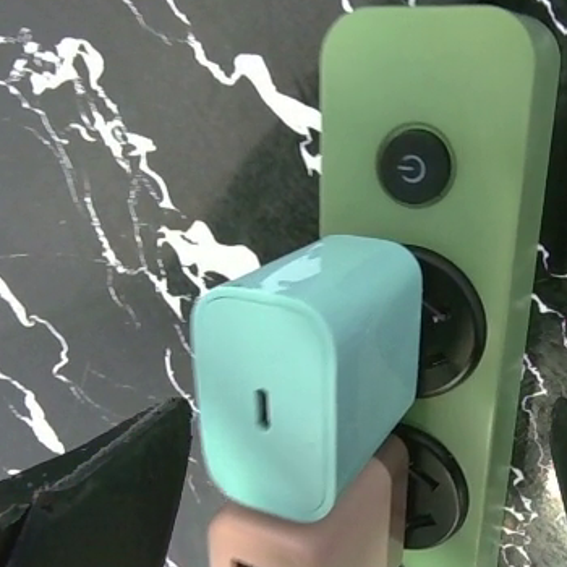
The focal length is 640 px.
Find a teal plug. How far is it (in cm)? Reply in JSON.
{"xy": [305, 376], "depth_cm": 10.2}
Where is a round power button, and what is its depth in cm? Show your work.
Pixel: (413, 166)
Edge pixels: (414, 127), (414, 204)
Size in the image = 204 - 127 = 77 px
True size ~ 1.6 cm
Depth = focal length * true size / size in the image = 640 * 1.6 / 77 = 13.3 cm
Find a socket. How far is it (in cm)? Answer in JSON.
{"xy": [499, 179], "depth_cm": 12.7}
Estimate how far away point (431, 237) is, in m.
0.136
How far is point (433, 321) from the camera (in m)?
0.141
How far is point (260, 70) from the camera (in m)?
0.171
